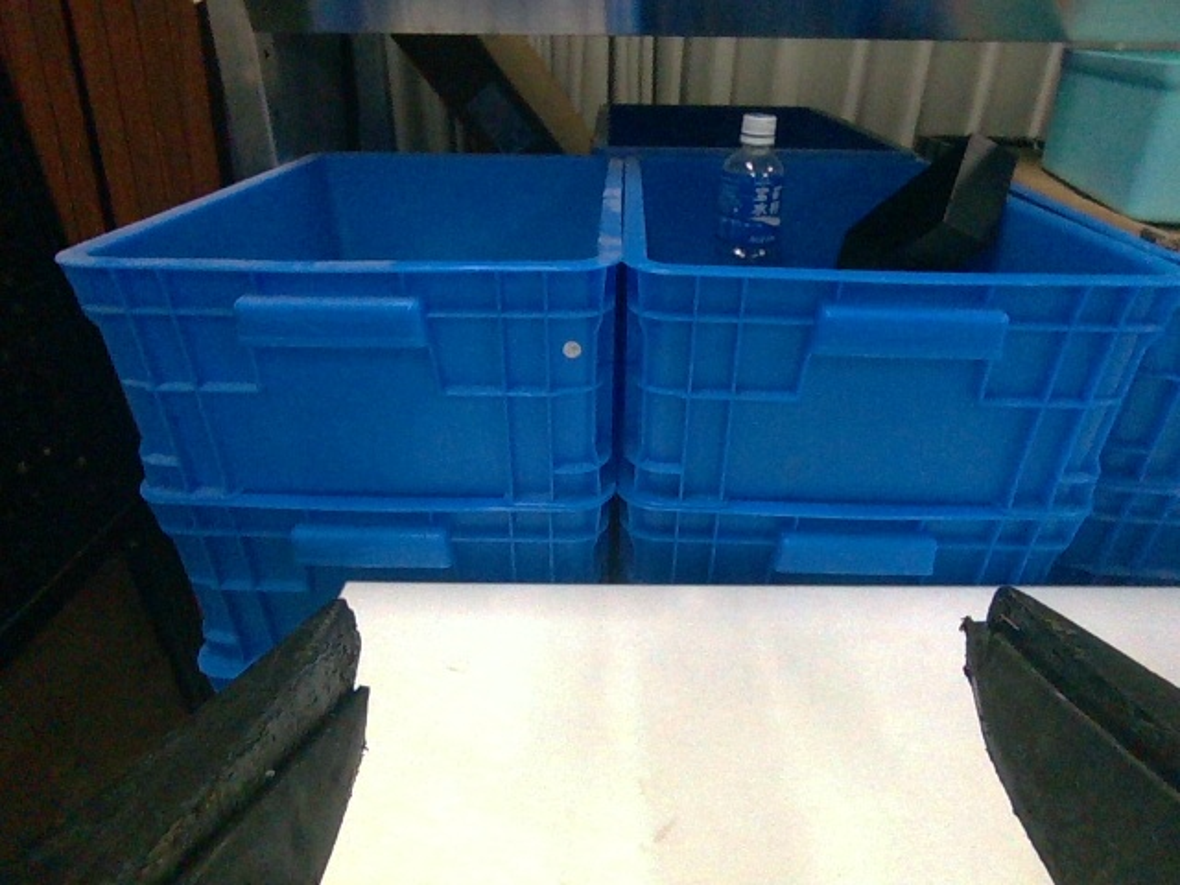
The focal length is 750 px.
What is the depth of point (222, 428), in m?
0.451
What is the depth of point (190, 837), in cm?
6.6
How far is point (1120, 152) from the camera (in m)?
0.550
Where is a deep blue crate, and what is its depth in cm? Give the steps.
Position in the image: (351, 323)
Edges: (95, 322), (613, 329)
Apparent span = √((613 − 95)² + (329 − 322)²) = 518 px
Actual span ≈ 29.6 cm
Depth = focal length × actual span / apparent span = 750 × 29.6 / 518 = 42.9 cm
